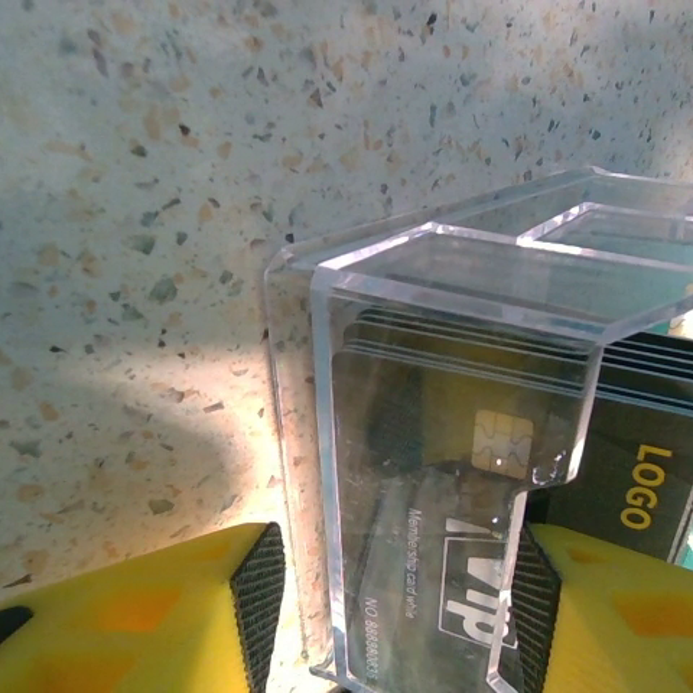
Is the horizontal gap from the credit cards at (647,477) to the right edge bigger than half the image width? -> no
If the credit cards at (647,477) were pushed a little toward the left edge of the frame, would it get farther from the centre? -> no
